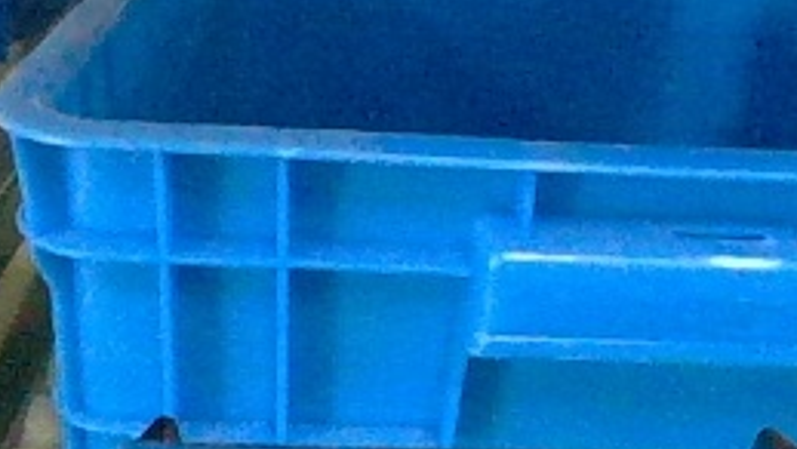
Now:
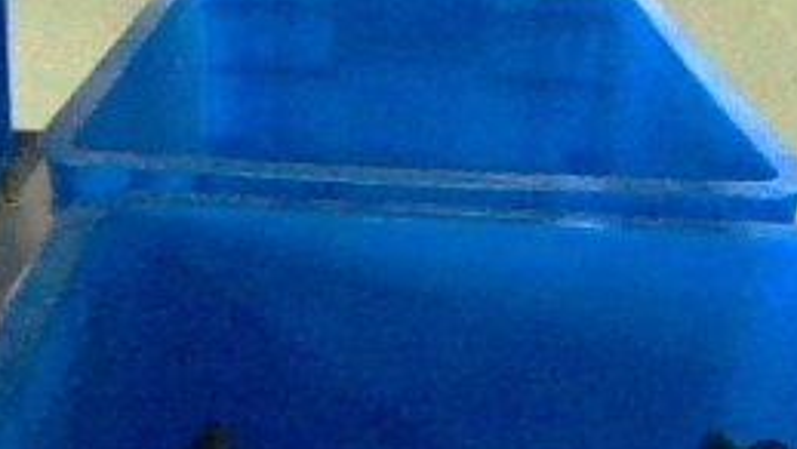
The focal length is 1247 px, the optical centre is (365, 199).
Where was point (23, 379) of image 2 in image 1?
out of view
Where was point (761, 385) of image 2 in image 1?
[697, 5]
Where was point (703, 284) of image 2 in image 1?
out of view
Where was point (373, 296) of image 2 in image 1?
out of view
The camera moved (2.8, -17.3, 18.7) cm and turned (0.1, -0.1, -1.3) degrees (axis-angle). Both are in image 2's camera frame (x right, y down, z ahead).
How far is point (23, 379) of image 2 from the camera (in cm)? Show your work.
In image 1: out of view, so can't triangulate
Depth by eye ≈ 34.6 cm
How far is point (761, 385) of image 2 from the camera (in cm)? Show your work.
In image 1: (697, 5)
Lens distortion: small
With the camera's turn undone = (697, 5) rotated by (-0.1, 0.1, 1.3) degrees = (704, 15)
Shift in y = 15 − 385 = -370 px
Pixels from centre = 15 − 199 = -184 px
Depth = (focal length × move down − pixels from centre × move ahead) ÷ shift = (1247 × (-17.3) − (-184) × 18.7) ÷ (-370) = (-21573.1 − (-3440.8)) ÷ (-370) = -18132.3 ÷ (-370) = 49.0 cm
